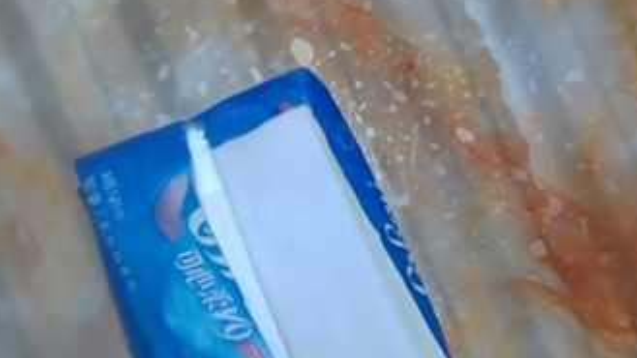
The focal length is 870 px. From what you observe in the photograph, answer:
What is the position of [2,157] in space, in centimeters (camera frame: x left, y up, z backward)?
(12.4, 0.8, -34.7)

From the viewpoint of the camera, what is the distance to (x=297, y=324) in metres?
0.278

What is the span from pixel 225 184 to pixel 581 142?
14.8 centimetres

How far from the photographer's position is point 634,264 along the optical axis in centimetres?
33.7

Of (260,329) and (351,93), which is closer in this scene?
(260,329)

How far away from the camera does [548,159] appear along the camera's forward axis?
344mm

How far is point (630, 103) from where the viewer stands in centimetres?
34.6

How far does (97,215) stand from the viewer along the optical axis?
0.291m

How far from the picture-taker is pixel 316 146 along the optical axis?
0.291 metres

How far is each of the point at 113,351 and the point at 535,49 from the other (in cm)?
20.3

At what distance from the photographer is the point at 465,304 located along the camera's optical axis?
13.26 inches

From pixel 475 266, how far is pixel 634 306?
6.3 cm

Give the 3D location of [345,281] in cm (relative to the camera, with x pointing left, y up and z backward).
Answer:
(-0.9, -3.3, -28.2)

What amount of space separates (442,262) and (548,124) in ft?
0.227

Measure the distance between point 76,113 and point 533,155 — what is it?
181mm

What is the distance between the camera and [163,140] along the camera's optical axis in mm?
292

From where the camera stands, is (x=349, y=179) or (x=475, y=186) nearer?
(x=349, y=179)

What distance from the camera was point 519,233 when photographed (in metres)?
0.340

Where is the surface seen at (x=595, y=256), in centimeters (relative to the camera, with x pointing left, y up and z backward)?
(-10.8, -3.0, -33.8)

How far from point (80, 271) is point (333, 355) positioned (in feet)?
0.384
